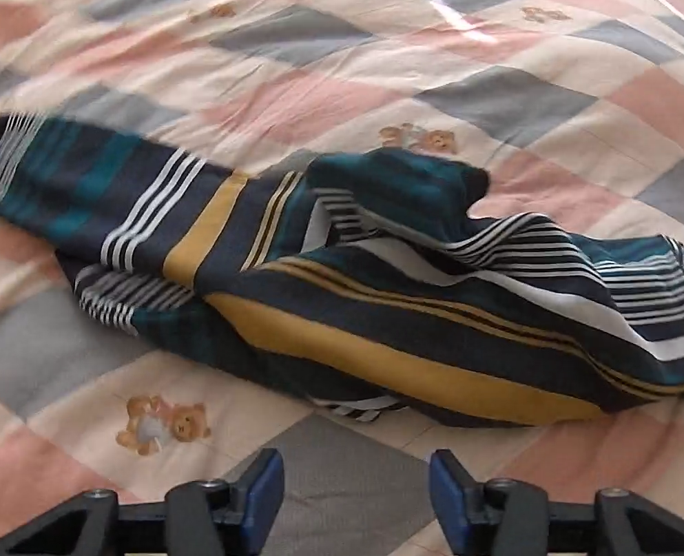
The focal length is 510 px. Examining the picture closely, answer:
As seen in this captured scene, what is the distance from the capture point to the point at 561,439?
0.366 metres

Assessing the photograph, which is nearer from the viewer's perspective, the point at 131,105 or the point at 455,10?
the point at 131,105

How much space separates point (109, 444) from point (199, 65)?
0.437 metres

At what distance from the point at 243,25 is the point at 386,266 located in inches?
16.62

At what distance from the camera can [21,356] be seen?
0.368 m

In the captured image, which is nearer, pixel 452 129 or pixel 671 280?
pixel 671 280

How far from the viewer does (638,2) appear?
0.730m

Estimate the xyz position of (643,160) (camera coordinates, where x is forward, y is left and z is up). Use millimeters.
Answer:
(530, -356, 151)

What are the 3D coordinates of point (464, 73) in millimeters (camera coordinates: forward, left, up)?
(579, -145, 251)

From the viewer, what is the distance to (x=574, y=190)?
0.509 m

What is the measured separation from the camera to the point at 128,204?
437 mm

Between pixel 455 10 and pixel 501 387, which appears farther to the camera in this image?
pixel 455 10

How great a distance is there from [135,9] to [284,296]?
53.9 centimetres

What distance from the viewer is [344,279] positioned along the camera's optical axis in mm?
370

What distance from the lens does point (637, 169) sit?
525mm

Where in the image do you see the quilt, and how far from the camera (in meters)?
(437, 0), 0.667 meters

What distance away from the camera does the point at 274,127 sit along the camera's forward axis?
52.0cm

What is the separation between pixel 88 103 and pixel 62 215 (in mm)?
170

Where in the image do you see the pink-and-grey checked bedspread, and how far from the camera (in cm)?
[437,35], 62.0 cm
